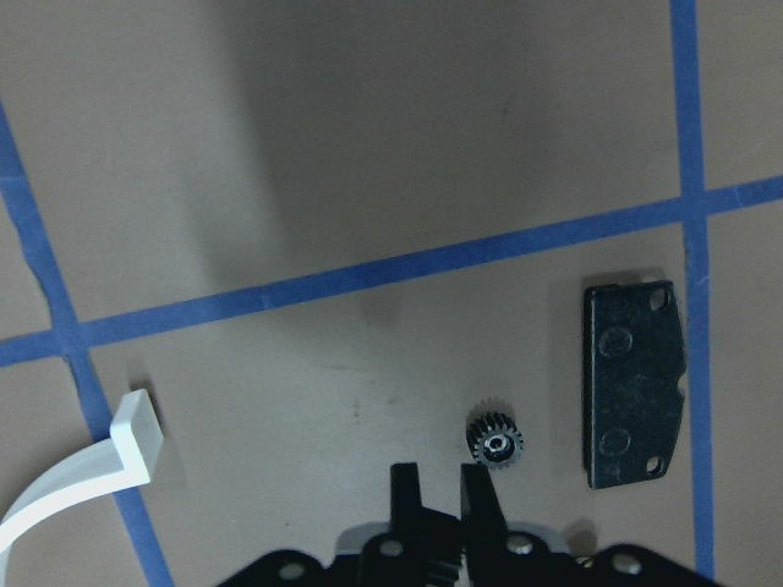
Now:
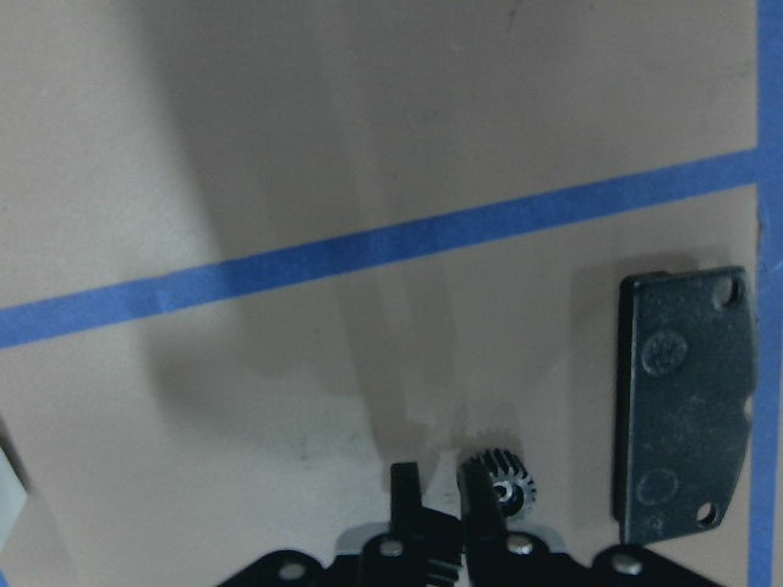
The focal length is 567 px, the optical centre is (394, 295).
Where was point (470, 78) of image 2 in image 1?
[476, 152]
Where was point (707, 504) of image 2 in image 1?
[655, 458]
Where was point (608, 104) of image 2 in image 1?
[572, 168]
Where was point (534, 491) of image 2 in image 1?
[522, 441]
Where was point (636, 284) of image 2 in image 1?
[593, 292]
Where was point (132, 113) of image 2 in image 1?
[252, 177]
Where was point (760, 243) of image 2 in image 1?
[687, 264]
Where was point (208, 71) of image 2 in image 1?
[303, 150]
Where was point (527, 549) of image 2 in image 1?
on the gripper
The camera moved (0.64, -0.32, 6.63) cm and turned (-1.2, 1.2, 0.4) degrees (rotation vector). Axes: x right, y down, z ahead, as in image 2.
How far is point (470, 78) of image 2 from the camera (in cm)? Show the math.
Match in image 1: (476, 152)
Lens distortion: small
Without the rotation = (476, 152) rotated by (1.2, -1.2, -0.4) degrees = (463, 139)
Parallax in y = 139 - 78 = 61 px
Pixels from centre = 139 - 295 = -156 px
Depth = (focal length * move down - pixels from centre * move ahead) / parallax = (567 * (-0.32) - (-156) * 6.63) / 61 = (-181.44 - (-1034.28)) / 61 = 852.84 / 61 = 14.0 cm
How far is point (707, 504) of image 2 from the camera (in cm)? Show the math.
Match in image 1: (655, 458)
Lens distortion: small
Without the rotation = (655, 458) rotated by (1.2, -1.2, -0.4) degrees = (640, 442)
Parallax in x = 640 - 707 = -67 px
Pixels from centre = 640 - 394 = 246 px
Depth = (focal length * move right - pixels from centre * move ahead) / parallax = (567 * 0.64 - 246 * 6.63) / (-67) = (362.88 - 1630.98) / (-67) = -1268.1 / (-67) = 18.9 cm
